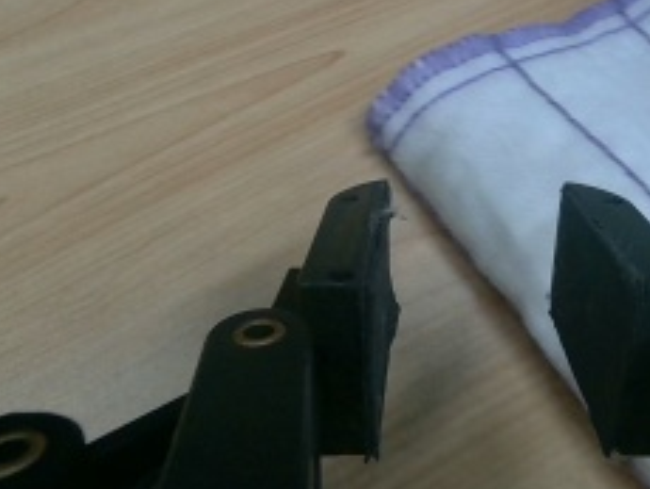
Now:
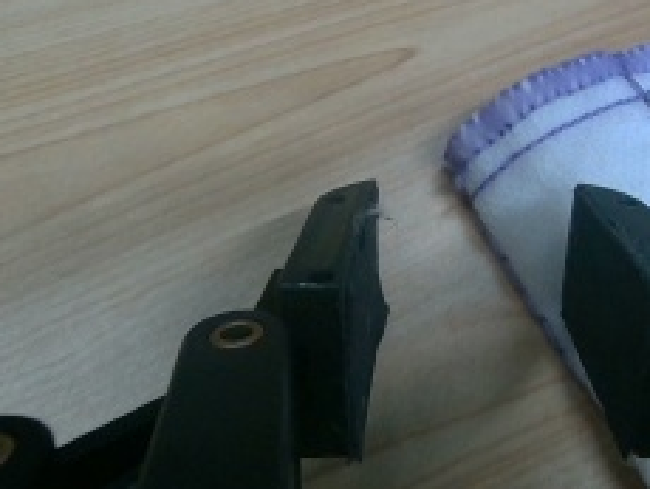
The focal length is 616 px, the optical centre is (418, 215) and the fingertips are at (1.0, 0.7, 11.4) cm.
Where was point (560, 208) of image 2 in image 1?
[453, 148]
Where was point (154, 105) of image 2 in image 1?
[142, 112]
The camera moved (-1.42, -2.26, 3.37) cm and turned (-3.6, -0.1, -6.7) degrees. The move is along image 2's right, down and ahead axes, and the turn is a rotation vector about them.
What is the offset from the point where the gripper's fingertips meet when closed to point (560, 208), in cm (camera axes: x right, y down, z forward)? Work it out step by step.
Same point in image 1: (453, 148)
Lens distortion: small
With the camera's turn undone = (453, 148) rotated by (3.6, 0.1, 6.7) degrees = (464, 113)
Disparity in x = 464 - 560 = -96 px
Pixels from centre = 464 - 418 = 46 px
Depth = (focal length * move right - pixels from centre * move ahead) / disparity = (616 * (-1.42) - 46 * 3.37) / (-96) = (-874.72 - 155.02) / (-96) = -1029.74 / (-96) = 10.7 cm
Right of the camera = (x - centre x) * depth / focal length = (560 - 418) * 10.7 / 616 = 2.5 cm
Down from the camera = (y - centre y) * depth / focal length = (208 - 215) * 10.7 / 616 = -0.1 cm
From the fingertips = (right, down, depth) - fingertips = (2.5, -0.1, 10.7) - (1.0, 0.7, 11.4) = (1.5, -0.8, -0.7) cm
Would the fingertips close on that exact spot? maybe
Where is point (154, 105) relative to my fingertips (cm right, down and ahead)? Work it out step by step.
Same point in image 1: (142, 112)
Lens distortion: small
With the camera's turn undone = (142, 112) rotated by (3.6, 0.1, 6.7) degrees = (156, 40)
Disparity in y = 40 - 105 = -65 px
Pixels from centre = 40 - 215 = -175 px
Depth = (focal length * move down - pixels from centre * move ahead) / disparity = (616 * (-2.26) - (-175) * 3.37) / (-65) = (-1392.16 - (-589.75)) / (-65) = -802.41 / (-65) = 12.3 cm
Right of the camera = (x - centre x) * depth / focal length = (154 - 418) * 12.3 / 616 = -5.3 cm
Down from the camera = (y - centre y) * depth / focal length = (105 - 215) * 12.3 / 616 = -2.2 cm
From the fingertips = (right, down, depth) - fingertips = (-5.3, -2.2, 12.3) - (1.0, 0.7, 11.4) = (-6.3, -2.9, 0.9) cm
Would the fingertips close on that exact spot? no
